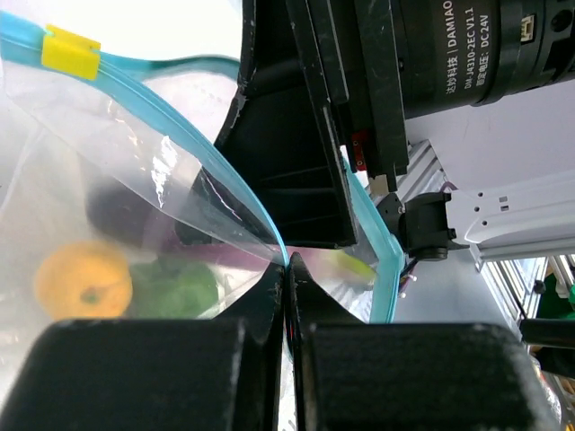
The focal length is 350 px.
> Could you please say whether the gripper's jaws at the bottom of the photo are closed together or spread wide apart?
The jaws appear to be closed together, with their tips meeting at the bag's edge.
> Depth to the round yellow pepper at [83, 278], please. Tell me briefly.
28.0 centimeters.
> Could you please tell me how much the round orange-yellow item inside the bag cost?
I'm afraid the photo can't show what it cost.
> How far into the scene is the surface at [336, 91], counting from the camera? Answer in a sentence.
The camera is 10.8 centimeters from the surface at [336, 91].
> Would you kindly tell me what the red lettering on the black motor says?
The lettering on the black motor is actually white rather than red, and it includes the word "DAMIAO".
